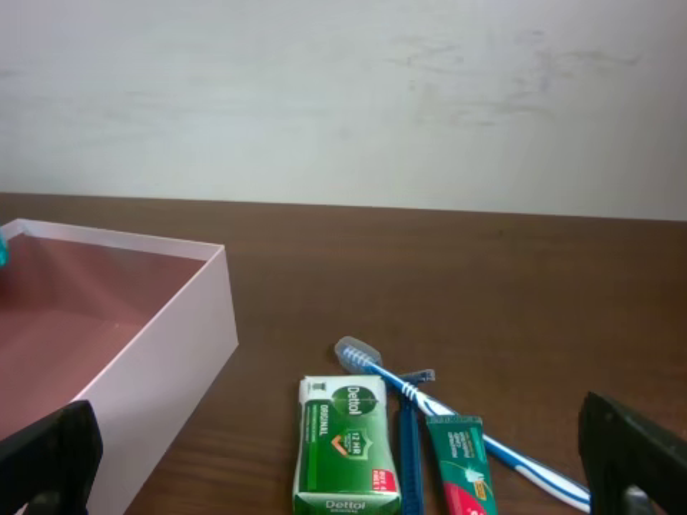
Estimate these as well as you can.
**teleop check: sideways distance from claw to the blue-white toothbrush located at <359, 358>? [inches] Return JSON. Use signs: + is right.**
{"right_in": 1.0}

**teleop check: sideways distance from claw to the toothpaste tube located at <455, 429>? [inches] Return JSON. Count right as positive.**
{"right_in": 3.2}

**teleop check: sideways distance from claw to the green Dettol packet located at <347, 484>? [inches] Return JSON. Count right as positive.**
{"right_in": 0.5}

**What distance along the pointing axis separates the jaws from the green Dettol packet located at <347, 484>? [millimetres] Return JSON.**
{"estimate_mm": 95}

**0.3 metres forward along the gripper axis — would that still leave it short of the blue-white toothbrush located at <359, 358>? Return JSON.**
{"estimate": false}

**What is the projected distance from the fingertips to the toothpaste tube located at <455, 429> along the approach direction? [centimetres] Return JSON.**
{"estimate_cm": 14.0}

